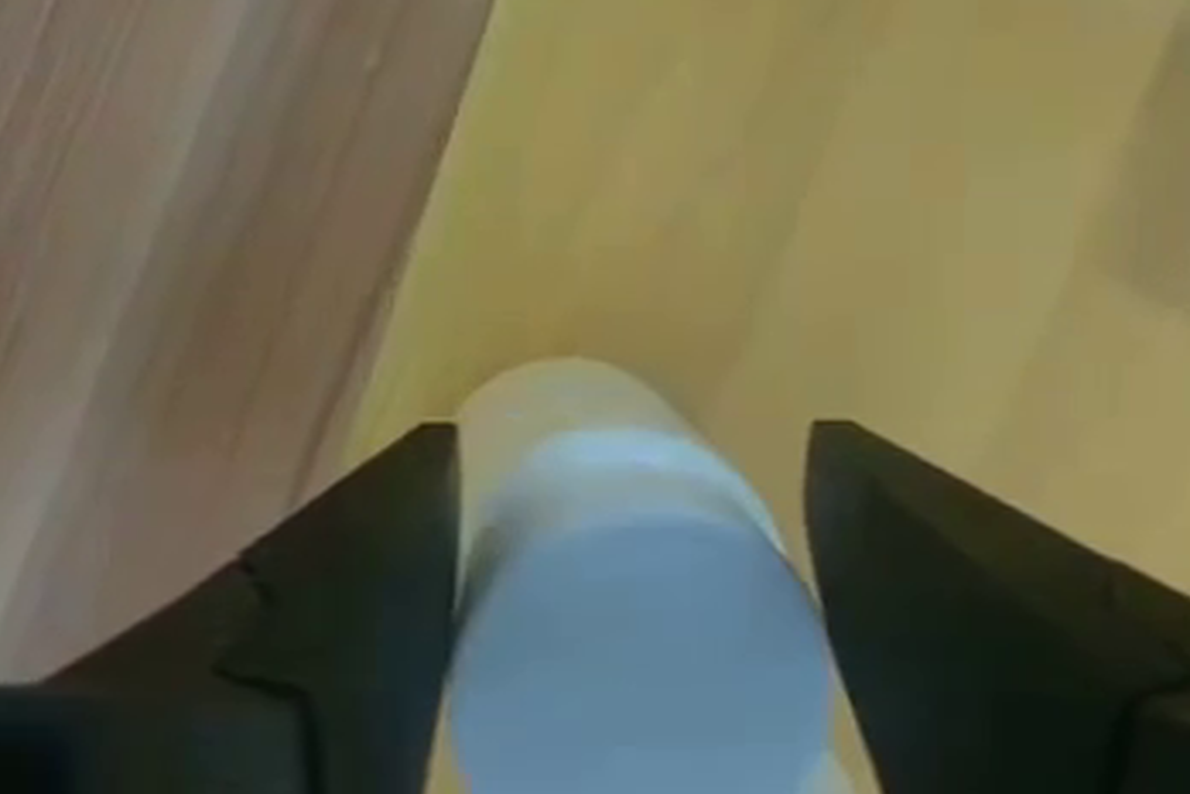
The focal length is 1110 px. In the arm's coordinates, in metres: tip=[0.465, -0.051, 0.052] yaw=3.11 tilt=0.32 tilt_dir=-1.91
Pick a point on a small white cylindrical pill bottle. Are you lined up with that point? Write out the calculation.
Small white cylindrical pill bottle: at (624, 628)
Spot straight below the gripper: (639, 462)
Error right in the image ~ -0.004 m
Error up in the image ~ -0.010 m
Image right, in the arm's axes = (cos(yaw), sin(yaw)) = (cos(3.11), sin(3.11)) = (-1.000, 0.032)
Image up, in the arm's axes = (-sin(yaw), cos(yaw)) = (-0.032, -1.000)
Move = error right * image right + error up * image up = -0.004 * (-1.000, 0.032) + (-0.010) * (-0.032, -1.000) = (0.004, 0.010) m
New position = tip + move = (0.465, -0.051) + (0.004, 0.010) = (0.469, -0.041) m
Distance to move = sqrt(0.004**2 + 0.010**2) = 0.011 m
Lined up (within 0.02 m)? 0.011 < 0.02, so yes
